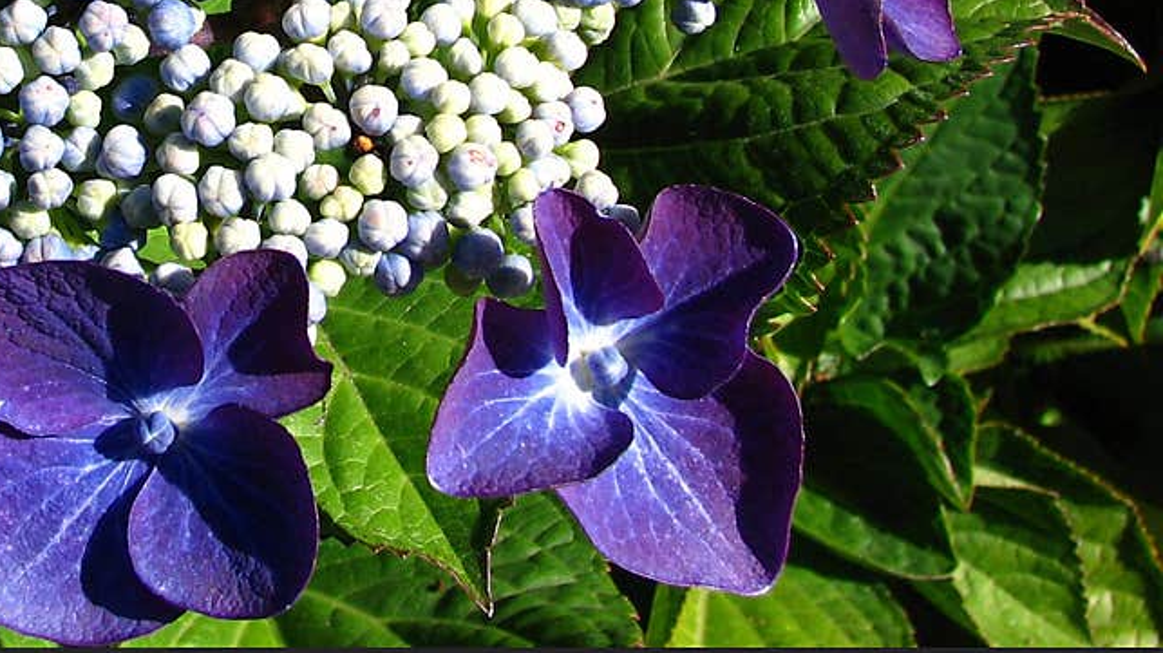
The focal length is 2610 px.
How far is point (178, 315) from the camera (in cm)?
21.5
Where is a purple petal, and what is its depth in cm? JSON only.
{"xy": [702, 485], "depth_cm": 22.7}
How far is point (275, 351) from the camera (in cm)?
21.9
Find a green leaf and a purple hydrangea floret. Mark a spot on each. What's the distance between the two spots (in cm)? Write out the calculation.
Green leaf: at (785, 53), depth ≈ 26.2 cm
Purple hydrangea floret: at (641, 389), depth ≈ 23.1 cm
Gap across the image ≈ 3.4 cm
Depth gap = 26.2 − 23.1 = 3.1 cm
Distance = √(gap across the image² + depth gap²) = √(3.4² + 3.1²) = 4.6 cm
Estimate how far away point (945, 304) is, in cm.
33.3
